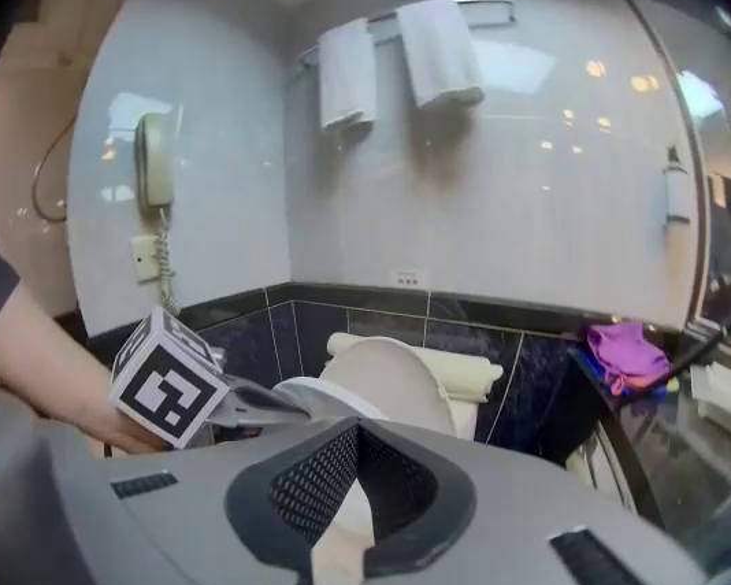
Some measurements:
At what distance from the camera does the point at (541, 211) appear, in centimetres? 34.6
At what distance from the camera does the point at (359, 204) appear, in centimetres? 52.5
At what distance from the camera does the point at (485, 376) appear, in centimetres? 38.5
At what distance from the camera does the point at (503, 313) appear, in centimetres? 41.6
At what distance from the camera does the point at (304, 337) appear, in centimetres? 71.8
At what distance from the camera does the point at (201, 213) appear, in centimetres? 40.7
